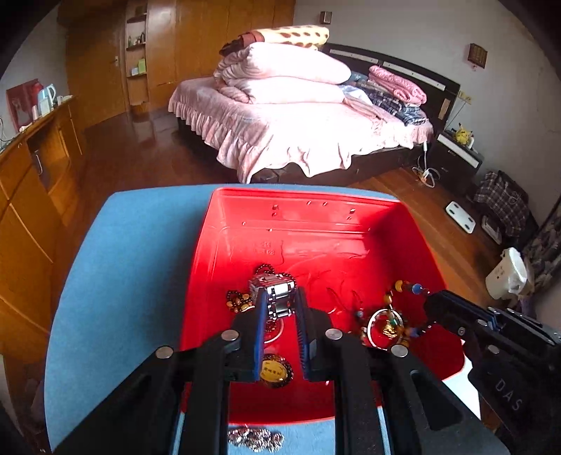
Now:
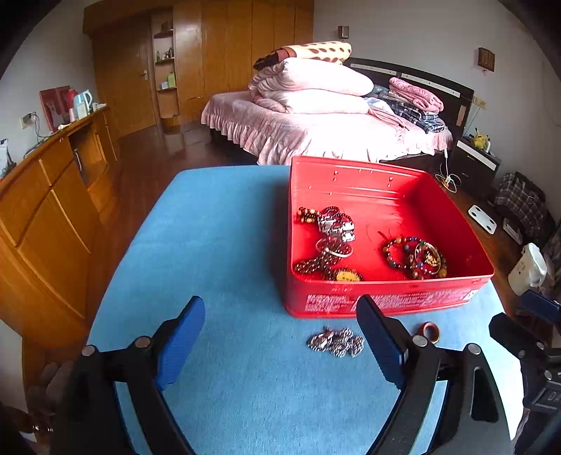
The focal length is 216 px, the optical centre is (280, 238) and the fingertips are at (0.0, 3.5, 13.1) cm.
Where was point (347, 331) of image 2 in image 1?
[263, 430]
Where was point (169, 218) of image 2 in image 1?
[93, 264]
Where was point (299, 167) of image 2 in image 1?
[228, 201]
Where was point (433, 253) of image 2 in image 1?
[395, 320]
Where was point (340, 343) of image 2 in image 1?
[255, 442]
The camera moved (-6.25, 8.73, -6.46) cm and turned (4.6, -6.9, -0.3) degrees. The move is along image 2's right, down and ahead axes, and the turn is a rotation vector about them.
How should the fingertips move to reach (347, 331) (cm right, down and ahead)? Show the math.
Match in image 1: (263, 430)
Lens distortion: too large to triangulate
Depth by eye ≈ 18.2 cm
Right of the camera ≈ 6.2 cm
Down from the camera ≈ 8.8 cm
From the fingertips = (right, down, depth) − fingertips = (6.2, 8.8, 18.2) − (0.0, 3.5, 13.1) = (6.2, 5.3, 5.1) cm
Would closing now pinch that exact spot? no
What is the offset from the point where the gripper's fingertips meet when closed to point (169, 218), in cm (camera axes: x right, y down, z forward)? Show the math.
Match in image 1: (93, 264)
Lens distortion: too large to triangulate
Depth by eye ≈ 30.6 cm
Right of the camera ≈ -17.4 cm
Down from the camera ≈ -3.1 cm
From the fingertips = (right, down, depth) − fingertips = (-17.4, -3.1, 30.6) − (0.0, 3.5, 13.1) = (-17.4, -6.6, 17.5) cm
Would closing now pinch that exact spot? no
